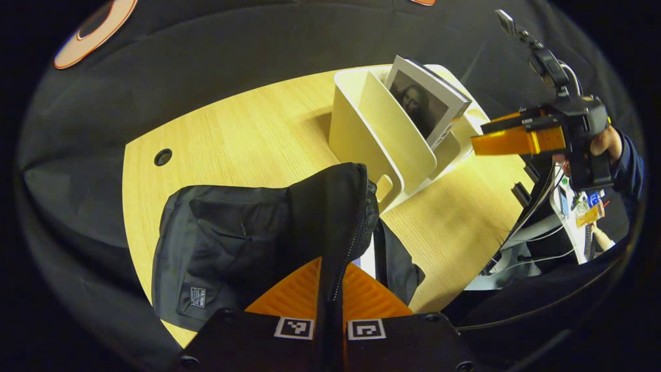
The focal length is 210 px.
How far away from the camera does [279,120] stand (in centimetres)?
48.8

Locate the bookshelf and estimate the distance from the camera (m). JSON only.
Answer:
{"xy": [362, 124], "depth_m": 0.308}

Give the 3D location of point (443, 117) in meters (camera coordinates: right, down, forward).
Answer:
(0.188, -0.127, 0.294)

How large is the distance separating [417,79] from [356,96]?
0.443 ft

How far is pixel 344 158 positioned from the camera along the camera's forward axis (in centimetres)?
42.2

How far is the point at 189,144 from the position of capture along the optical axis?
424 mm

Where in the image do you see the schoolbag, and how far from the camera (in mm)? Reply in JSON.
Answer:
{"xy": [225, 243], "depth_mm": 299}

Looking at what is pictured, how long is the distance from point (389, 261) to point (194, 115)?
0.617 metres

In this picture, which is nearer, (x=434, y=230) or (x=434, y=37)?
(x=434, y=230)

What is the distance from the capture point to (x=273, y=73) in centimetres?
51.5

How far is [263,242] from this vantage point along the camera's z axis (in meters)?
0.308

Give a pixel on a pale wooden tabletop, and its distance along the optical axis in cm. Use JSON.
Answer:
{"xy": [239, 131], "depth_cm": 45.8}

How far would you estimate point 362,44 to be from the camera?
0.526m

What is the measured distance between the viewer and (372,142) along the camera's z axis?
12.03 inches

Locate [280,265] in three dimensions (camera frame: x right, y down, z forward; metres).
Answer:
(-0.076, 0.137, 0.292)

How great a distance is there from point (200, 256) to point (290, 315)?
0.286 metres

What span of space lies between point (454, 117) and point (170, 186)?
22.60 inches

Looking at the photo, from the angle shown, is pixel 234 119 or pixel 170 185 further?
pixel 234 119

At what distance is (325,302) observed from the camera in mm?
91

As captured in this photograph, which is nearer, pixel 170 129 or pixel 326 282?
pixel 326 282
